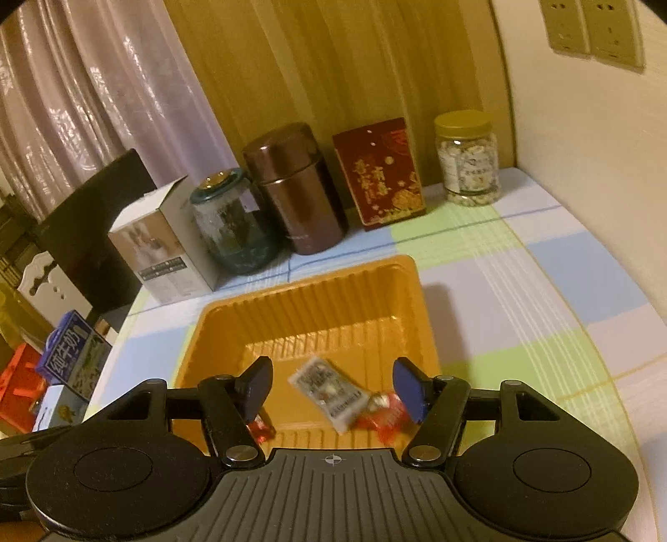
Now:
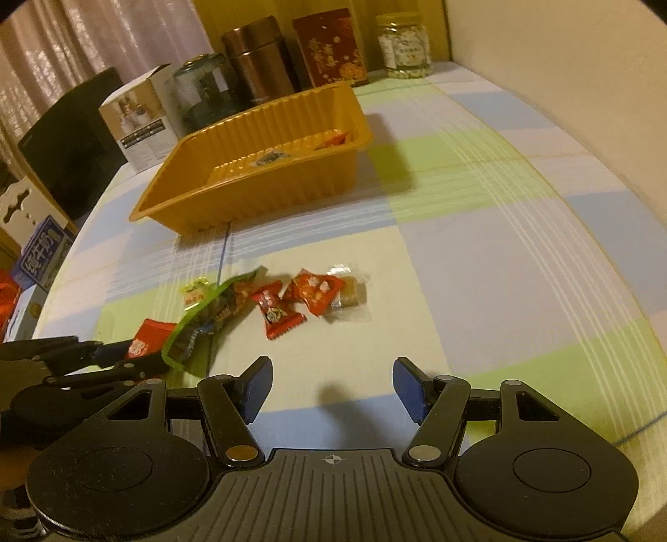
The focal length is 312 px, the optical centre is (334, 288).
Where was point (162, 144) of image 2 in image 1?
[186, 282]
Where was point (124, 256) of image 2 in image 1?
hidden
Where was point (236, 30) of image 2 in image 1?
[263, 149]
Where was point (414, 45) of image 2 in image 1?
[483, 164]
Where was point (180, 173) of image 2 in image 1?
[206, 364]
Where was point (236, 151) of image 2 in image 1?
[271, 330]
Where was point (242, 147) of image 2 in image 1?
[278, 326]
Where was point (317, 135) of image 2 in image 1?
[371, 321]
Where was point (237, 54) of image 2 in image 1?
[266, 181]
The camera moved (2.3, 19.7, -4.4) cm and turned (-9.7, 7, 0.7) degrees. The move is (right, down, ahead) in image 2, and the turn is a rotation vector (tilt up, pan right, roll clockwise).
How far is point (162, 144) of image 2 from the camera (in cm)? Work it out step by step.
Match in image 1: (186, 282)
Lens distortion: too large to triangulate
Depth by eye ≈ 50.1 cm
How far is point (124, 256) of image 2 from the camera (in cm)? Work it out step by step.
Match in image 1: hidden, so can't triangulate
Depth by eye ≈ 35.9 cm
